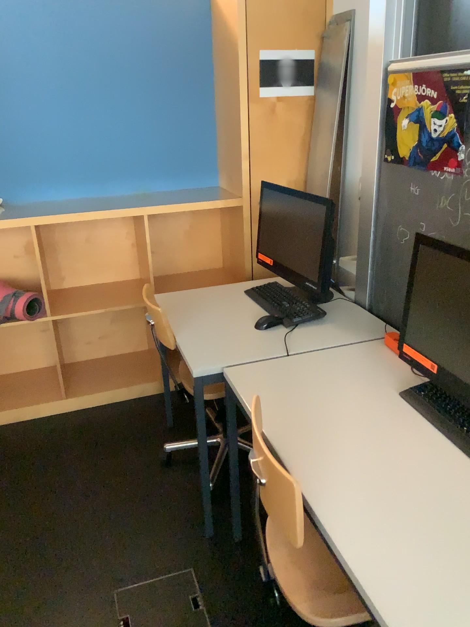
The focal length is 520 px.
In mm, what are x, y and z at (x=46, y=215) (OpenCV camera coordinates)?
(-932, -452, 2590)

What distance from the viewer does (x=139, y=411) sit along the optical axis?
9.27ft

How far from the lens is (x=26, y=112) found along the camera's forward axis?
2.70 m

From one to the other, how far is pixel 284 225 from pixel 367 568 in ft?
5.01

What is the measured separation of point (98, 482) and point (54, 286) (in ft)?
4.06

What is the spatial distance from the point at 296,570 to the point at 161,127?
2411mm

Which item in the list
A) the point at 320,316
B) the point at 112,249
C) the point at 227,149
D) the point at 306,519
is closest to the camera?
the point at 306,519

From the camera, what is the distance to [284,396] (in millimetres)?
1550

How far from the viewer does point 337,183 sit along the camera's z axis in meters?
2.67

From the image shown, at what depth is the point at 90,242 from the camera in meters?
3.04

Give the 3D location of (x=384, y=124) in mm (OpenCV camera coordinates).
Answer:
(536, -648, 1860)

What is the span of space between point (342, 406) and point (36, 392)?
2.05 metres

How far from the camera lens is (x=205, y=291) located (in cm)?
248

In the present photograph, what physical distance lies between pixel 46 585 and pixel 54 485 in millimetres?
531

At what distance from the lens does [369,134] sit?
2404 millimetres

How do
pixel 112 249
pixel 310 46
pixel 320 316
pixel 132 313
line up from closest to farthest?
pixel 320 316, pixel 310 46, pixel 112 249, pixel 132 313

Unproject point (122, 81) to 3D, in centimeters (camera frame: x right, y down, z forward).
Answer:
(-60, -121, 279)

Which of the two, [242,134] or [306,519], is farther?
[242,134]

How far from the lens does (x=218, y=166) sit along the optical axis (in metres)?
3.01

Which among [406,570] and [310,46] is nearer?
[406,570]

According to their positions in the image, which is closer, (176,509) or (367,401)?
(367,401)

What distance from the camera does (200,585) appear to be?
180 centimetres

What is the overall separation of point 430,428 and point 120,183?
2234mm
